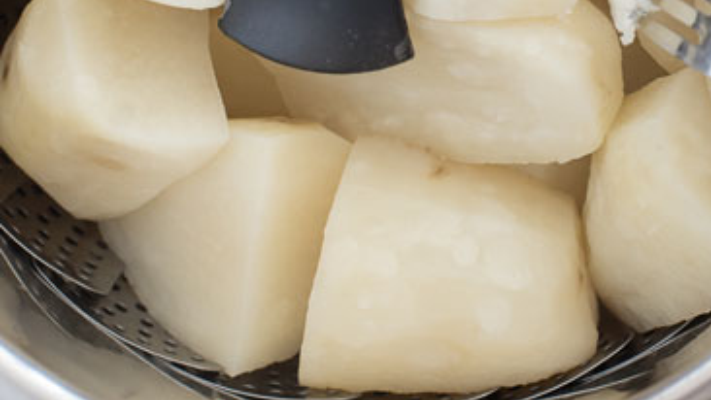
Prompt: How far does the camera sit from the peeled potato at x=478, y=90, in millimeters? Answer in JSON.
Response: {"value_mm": 429}

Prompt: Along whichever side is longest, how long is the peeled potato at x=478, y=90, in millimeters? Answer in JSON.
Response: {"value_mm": 70}

